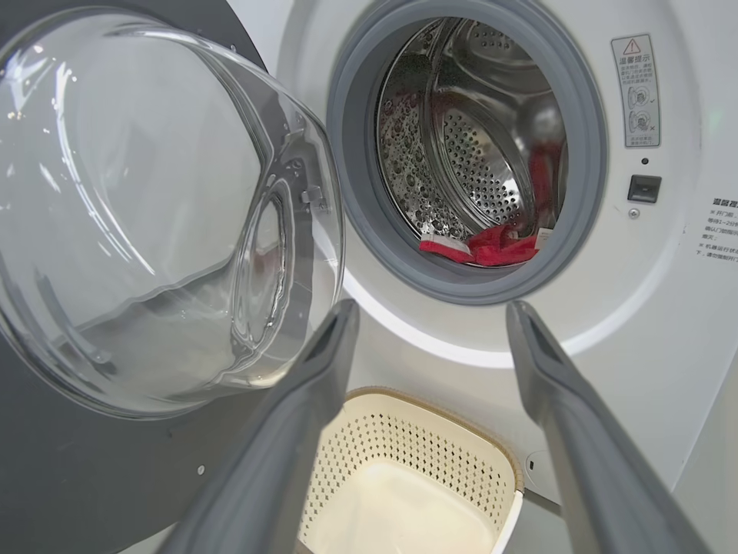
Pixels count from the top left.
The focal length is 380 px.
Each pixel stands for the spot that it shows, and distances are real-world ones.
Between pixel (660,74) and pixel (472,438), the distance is 42.0cm.
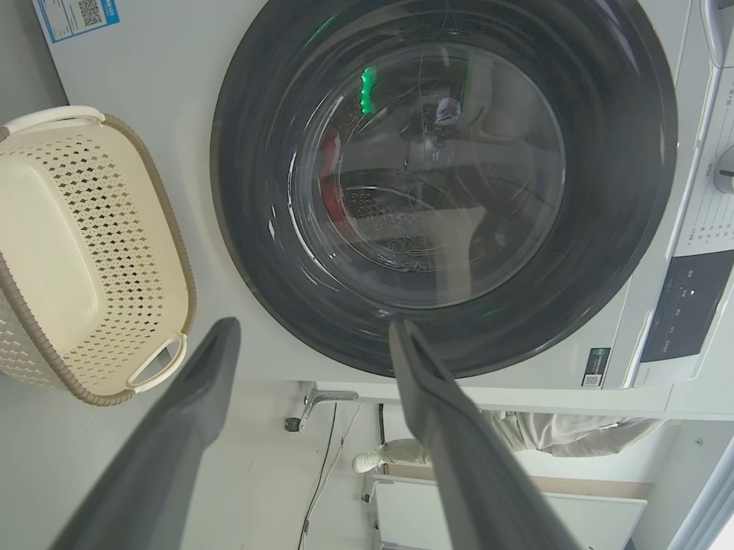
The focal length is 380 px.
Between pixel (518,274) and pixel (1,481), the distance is 62.1cm.
